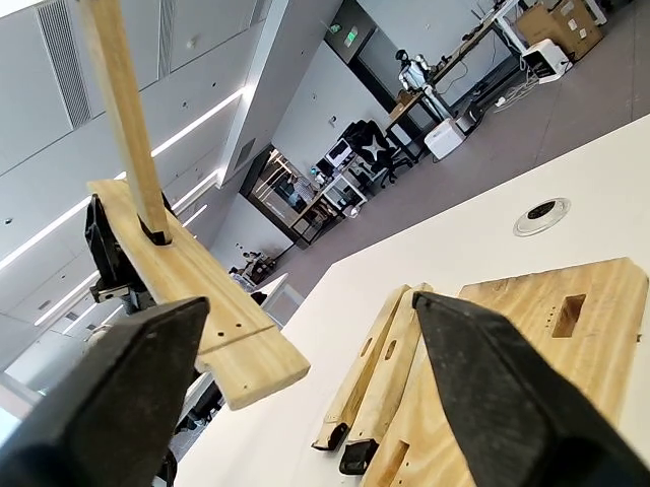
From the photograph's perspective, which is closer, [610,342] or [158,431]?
[158,431]

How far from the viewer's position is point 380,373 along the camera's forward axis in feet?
1.111

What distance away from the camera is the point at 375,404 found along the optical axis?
12.16 inches

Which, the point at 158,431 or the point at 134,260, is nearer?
the point at 158,431

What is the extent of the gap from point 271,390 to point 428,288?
1.080 feet

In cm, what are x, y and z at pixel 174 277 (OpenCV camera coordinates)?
(-9.5, 0.5, 20.2)

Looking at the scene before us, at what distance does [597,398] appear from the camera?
6.39 inches

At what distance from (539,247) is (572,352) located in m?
0.191

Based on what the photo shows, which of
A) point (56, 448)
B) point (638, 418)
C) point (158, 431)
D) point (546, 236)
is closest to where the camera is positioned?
point (56, 448)

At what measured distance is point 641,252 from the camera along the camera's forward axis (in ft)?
0.749

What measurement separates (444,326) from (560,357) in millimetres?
162

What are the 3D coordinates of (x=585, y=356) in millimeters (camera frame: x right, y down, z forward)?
(155, 50, 179)

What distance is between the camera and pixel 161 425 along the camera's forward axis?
70mm

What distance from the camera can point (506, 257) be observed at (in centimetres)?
36.9

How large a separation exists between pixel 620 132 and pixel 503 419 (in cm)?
48.3

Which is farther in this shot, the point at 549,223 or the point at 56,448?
the point at 549,223

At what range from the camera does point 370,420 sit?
29.7 centimetres

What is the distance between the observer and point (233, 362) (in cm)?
15.6

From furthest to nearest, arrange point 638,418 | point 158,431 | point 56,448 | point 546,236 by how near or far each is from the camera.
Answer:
point 546,236, point 638,418, point 158,431, point 56,448

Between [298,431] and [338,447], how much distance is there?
4.55 inches

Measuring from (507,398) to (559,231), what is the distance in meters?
0.358

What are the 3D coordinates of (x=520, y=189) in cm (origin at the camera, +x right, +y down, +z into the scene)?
(29.1, -11.8, 44.8)

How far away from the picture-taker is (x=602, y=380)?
0.166 meters
